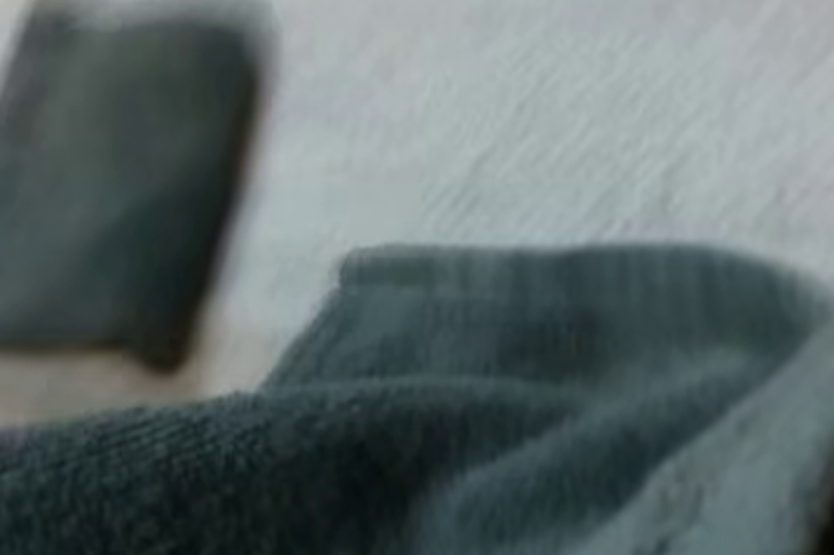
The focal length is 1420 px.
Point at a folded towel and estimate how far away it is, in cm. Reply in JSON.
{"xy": [92, 176], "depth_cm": 51.8}
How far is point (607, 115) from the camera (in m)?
0.435
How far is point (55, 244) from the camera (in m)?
0.521
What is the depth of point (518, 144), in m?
0.447
